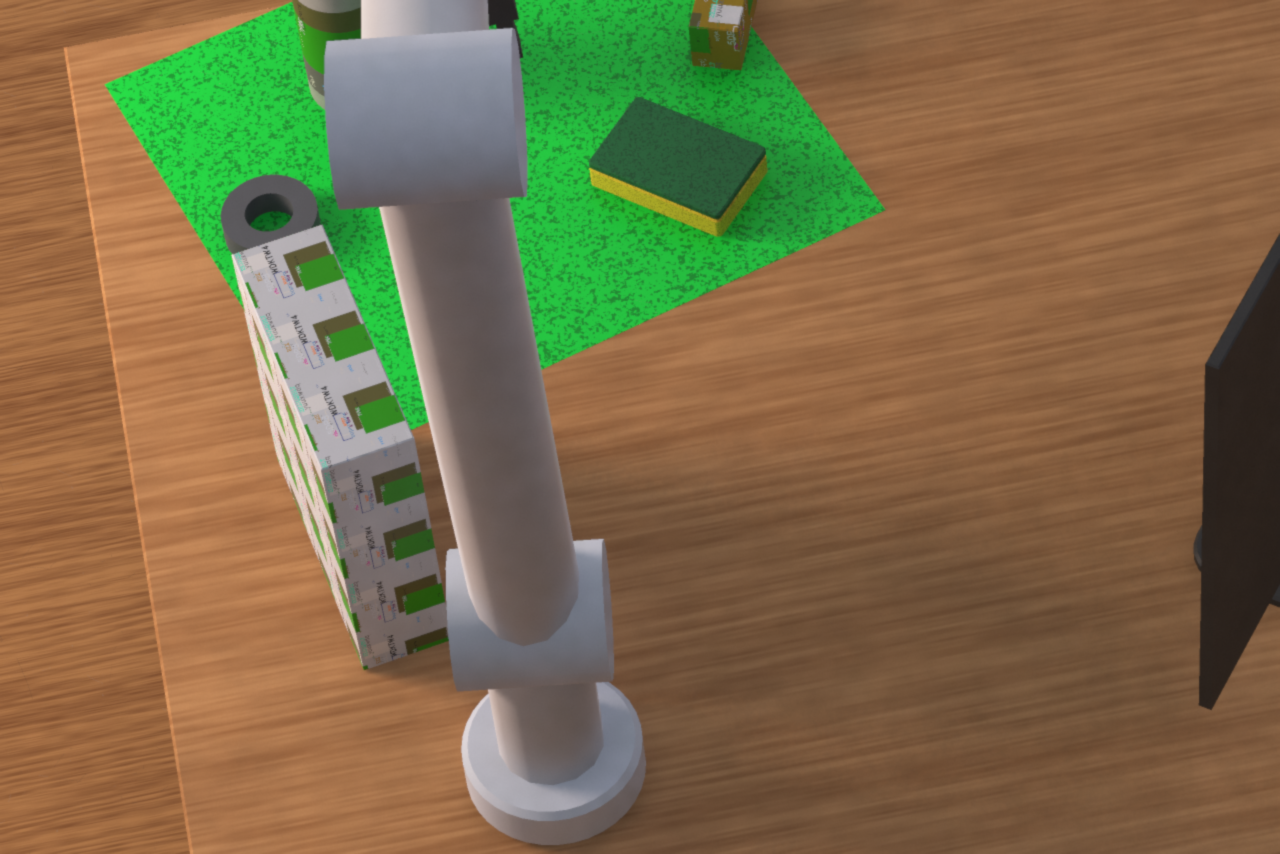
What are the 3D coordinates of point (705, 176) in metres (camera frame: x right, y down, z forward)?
(0.042, -0.162, 3.359)

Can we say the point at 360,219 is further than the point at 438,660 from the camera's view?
Yes

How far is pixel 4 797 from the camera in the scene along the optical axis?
411.3cm

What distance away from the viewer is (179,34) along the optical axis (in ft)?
11.481

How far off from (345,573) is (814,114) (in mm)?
521

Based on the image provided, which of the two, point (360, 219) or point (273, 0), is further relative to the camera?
point (273, 0)

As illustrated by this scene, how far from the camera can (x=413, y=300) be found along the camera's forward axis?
2.615m

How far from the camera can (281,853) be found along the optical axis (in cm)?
310.7

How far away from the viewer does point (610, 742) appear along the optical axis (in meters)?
3.095

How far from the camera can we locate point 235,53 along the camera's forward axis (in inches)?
137.21

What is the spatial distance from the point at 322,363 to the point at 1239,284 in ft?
2.043

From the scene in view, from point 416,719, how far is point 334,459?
217 millimetres

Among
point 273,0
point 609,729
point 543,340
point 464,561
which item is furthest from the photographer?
point 273,0

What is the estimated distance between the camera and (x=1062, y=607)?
316.9 cm

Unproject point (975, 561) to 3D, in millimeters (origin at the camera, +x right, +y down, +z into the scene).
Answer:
(206, 83, 3194)

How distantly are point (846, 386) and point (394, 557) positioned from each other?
346 millimetres

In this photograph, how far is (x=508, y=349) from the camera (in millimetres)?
2661
